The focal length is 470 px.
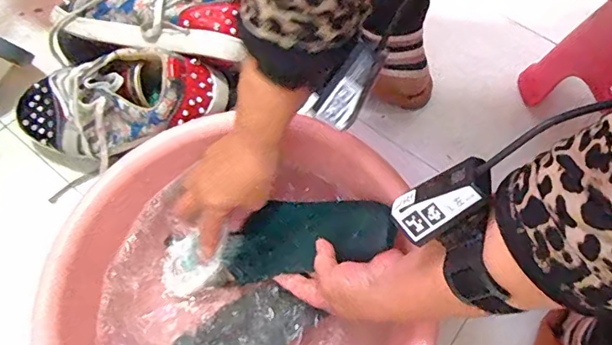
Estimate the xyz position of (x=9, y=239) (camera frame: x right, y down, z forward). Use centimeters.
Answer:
(-34.9, 7.8, 59.7)

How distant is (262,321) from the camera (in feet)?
1.539

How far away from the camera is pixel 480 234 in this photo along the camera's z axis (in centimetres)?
29.6

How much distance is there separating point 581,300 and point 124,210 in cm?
41.1

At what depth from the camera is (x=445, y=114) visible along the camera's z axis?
0.661m

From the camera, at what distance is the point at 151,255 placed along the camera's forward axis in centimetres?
51.4

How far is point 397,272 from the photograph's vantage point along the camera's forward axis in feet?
1.248

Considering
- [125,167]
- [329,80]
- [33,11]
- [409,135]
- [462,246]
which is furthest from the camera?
[33,11]

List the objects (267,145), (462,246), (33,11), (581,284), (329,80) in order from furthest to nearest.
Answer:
(33,11), (267,145), (329,80), (462,246), (581,284)

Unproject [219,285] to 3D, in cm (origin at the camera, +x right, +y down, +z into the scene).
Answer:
(-8.6, 11.4, 49.1)

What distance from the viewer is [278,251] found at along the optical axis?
486mm

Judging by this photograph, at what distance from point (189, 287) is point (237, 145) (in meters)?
0.167

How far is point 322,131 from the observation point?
47.8 centimetres

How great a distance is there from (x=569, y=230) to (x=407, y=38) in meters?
0.373

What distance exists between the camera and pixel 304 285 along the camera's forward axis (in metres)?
0.469

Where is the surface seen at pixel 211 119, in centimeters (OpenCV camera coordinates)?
(-9.6, -5.4, 49.1)

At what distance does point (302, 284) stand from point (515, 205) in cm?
25.5

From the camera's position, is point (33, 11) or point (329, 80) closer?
point (329, 80)

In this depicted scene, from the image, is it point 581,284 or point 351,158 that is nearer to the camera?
point 581,284

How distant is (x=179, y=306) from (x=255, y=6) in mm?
300

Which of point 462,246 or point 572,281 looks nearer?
point 572,281

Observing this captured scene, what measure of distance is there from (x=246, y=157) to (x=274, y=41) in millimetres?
116

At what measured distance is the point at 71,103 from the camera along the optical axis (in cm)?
53.4
